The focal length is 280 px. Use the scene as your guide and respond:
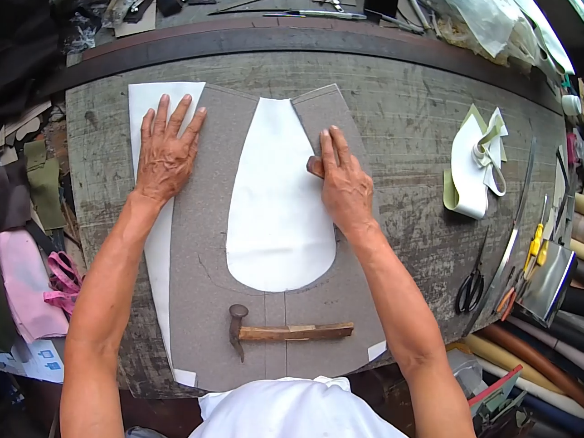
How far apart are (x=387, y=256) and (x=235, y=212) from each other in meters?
0.246

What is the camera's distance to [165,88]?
0.377 metres

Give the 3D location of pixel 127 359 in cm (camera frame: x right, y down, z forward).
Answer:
(-32.0, 28.3, 43.5)

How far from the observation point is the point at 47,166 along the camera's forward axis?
0.350 metres

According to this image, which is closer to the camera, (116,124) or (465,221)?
(116,124)

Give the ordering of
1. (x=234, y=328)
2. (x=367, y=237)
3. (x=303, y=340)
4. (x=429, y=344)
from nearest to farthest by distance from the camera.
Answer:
(x=429, y=344) < (x=367, y=237) < (x=234, y=328) < (x=303, y=340)

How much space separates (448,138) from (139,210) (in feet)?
1.908

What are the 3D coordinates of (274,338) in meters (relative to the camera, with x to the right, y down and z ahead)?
(-0.027, 0.216, 0.471)

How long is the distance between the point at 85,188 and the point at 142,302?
0.748 ft

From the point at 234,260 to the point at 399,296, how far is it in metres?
0.266

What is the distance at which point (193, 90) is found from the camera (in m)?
0.389

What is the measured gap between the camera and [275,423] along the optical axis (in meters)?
0.269

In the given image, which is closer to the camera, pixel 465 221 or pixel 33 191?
pixel 33 191

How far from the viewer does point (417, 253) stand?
0.533m

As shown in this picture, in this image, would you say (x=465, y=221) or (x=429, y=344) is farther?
(x=465, y=221)

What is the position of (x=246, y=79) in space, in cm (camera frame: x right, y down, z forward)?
(-6.4, -22.5, 40.2)

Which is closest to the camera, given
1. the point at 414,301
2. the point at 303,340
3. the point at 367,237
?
the point at 414,301

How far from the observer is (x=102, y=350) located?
0.801ft

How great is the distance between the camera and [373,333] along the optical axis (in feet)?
1.786

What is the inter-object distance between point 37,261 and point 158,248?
0.839ft

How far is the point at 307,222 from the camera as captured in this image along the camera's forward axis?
46.2 cm

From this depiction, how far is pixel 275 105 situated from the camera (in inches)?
16.49

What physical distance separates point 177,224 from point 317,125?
0.907 feet
